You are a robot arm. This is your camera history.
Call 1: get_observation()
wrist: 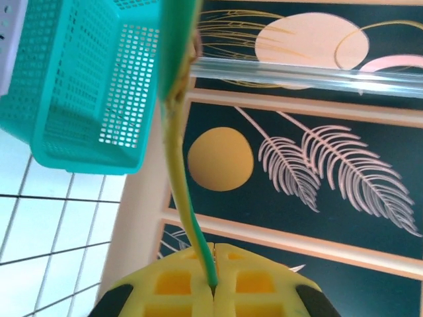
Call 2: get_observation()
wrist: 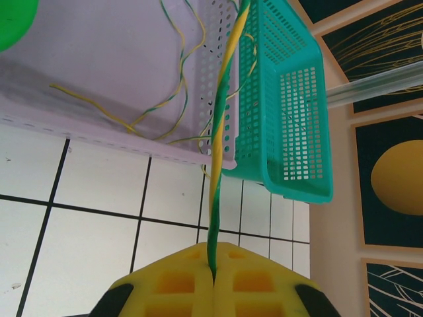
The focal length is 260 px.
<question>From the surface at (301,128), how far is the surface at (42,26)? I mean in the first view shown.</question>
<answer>The estimated distance from the surface at (42,26) to the surface at (301,128) is 0.580 m.</answer>
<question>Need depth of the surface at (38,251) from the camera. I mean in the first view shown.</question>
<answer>The camera depth at the surface at (38,251) is 0.441 m.</answer>
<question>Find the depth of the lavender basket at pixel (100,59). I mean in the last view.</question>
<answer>The lavender basket at pixel (100,59) sits 0.298 m from the camera.</answer>
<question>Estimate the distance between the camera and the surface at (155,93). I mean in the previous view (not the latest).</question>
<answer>Relative to the camera, the surface at (155,93) sits at a depth of 0.534 m.</answer>
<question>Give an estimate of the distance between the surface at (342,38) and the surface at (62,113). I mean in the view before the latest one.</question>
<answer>The surface at (342,38) and the surface at (62,113) sit about 0.570 m from each other.</answer>
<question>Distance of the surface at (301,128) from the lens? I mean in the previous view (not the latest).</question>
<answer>The image puts the surface at (301,128) at a depth of 0.682 m.</answer>
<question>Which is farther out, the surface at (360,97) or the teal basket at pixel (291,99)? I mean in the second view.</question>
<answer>Measured from the camera, the farther of the surface at (360,97) and the teal basket at pixel (291,99) is the surface at (360,97).</answer>
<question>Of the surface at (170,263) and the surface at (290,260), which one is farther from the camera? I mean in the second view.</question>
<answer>Of the surface at (290,260) and the surface at (170,263), the one farther from the camera is the surface at (290,260).</answer>
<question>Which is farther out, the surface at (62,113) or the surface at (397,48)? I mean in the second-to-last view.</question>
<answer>Of the surface at (62,113) and the surface at (397,48), the one sitting further away is the surface at (397,48).</answer>
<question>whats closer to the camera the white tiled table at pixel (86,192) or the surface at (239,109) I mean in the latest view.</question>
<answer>In the depth comparison of the white tiled table at pixel (86,192) and the surface at (239,109), the closer one is the white tiled table at pixel (86,192).</answer>
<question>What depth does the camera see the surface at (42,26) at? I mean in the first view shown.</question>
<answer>The distance between the lens and the surface at (42,26) is 0.312 m.</answer>
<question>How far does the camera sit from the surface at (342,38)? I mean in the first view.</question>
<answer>The camera depth at the surface at (342,38) is 0.550 m.</answer>
